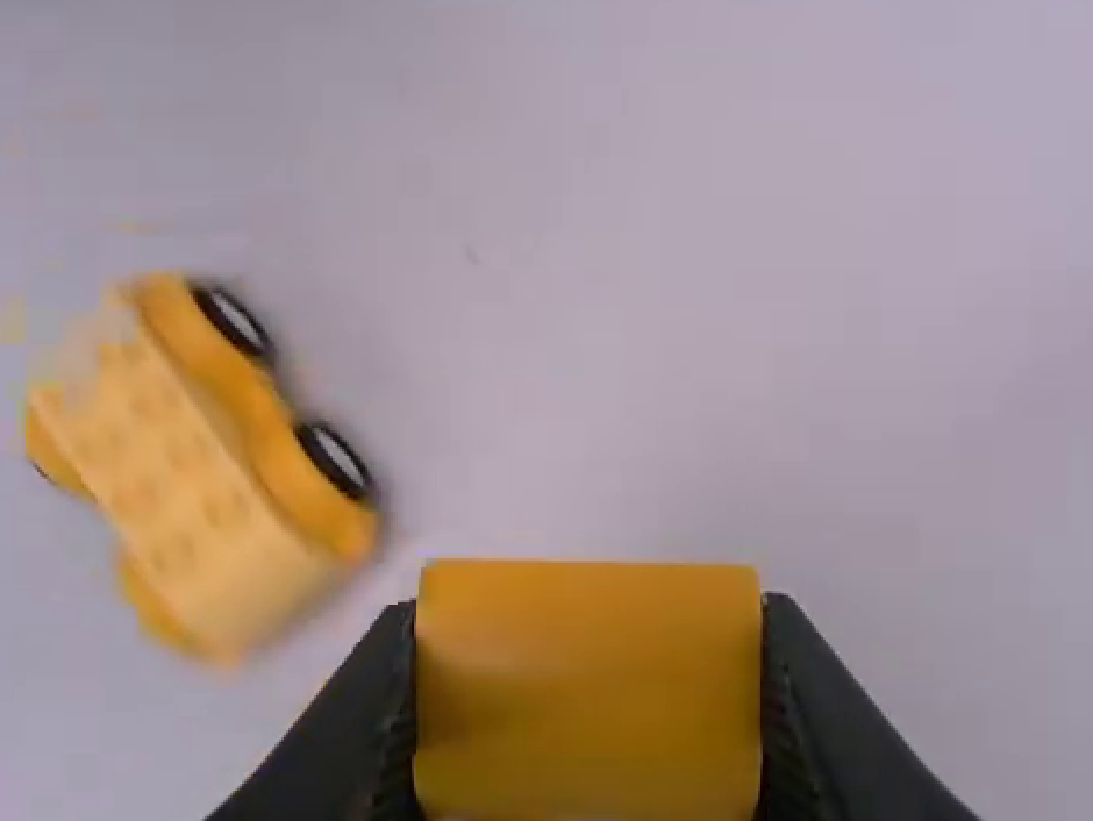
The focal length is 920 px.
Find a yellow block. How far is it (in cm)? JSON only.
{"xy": [589, 691], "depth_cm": 7.9}
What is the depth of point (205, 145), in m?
0.265
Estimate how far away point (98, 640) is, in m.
0.239
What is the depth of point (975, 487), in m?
0.226
